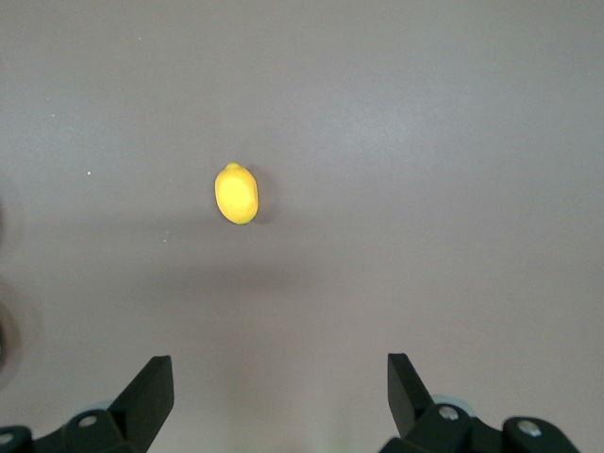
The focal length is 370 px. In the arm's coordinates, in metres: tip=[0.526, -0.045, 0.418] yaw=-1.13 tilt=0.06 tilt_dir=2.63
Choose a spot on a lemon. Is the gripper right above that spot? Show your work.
Lemon: at (236, 183)
Spot straight below the gripper: (308, 225)
Error right in the image ≈ -0.100 m
Error up in the image ≈ 0.068 m
Image right, in the arm's axes = (cos(yaw), sin(yaw)) = (cos(-1.13), sin(-1.13)) = (0.427, -0.904)
Image up, in the arm's axes = (-sin(yaw), cos(yaw)) = (0.904, 0.427)
Move = error right × image right + error up × image up = -0.100 × (0.427, -0.904) + 0.068 × (0.904, 0.427) = (0.019, 0.119) m
Target = tip + move = (0.526, -0.045) + (0.019, 0.119) = (0.545, 0.074) m
Length of the move = √(0.019² + 0.119²) = 0.121 m
Lined up (within 0.02 m)? 0.121 ≥ 0.02, so no
